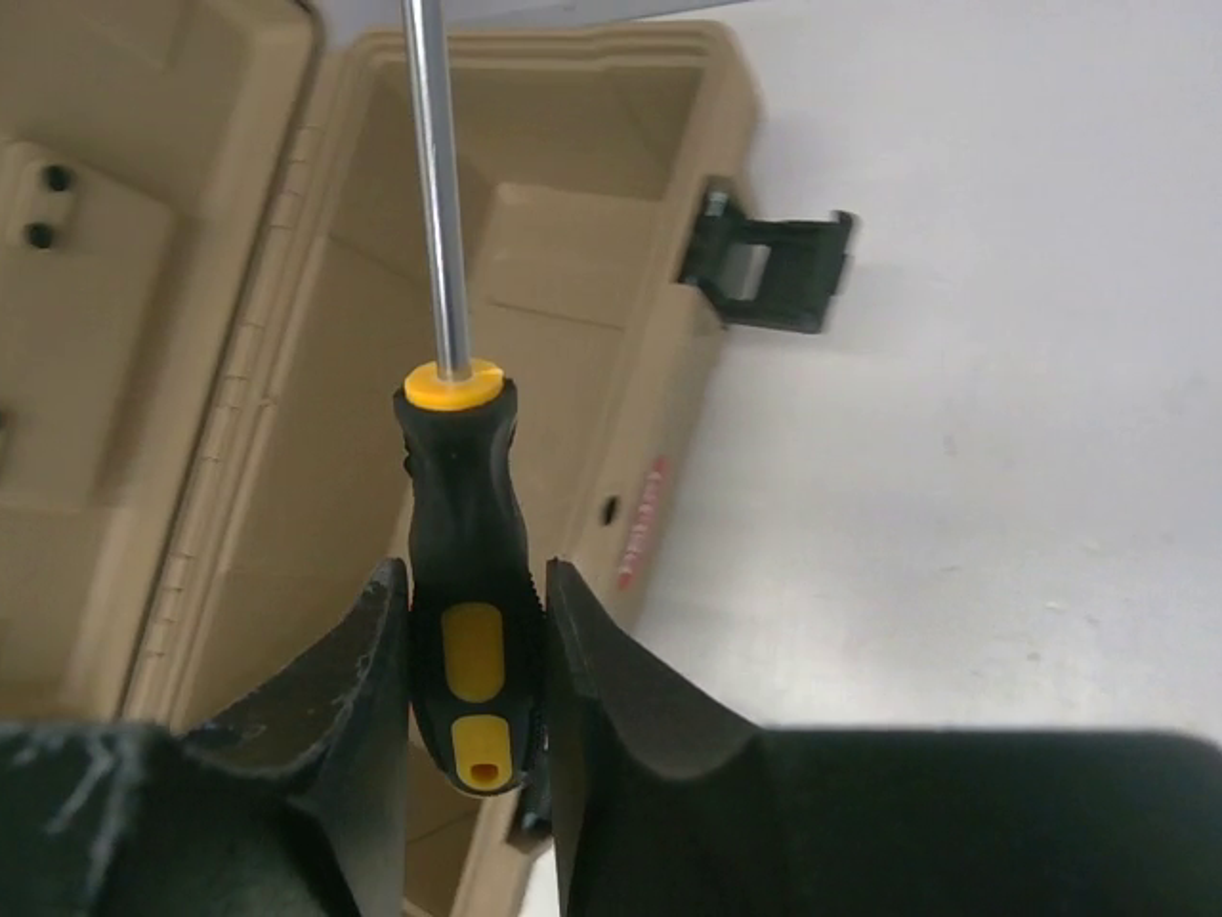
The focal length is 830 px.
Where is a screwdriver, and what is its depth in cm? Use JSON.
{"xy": [476, 606], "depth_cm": 12.6}
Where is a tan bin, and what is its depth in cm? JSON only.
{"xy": [71, 554], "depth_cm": 44.6}
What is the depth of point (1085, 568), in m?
0.413
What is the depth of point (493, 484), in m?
0.123
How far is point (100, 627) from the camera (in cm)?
46.7
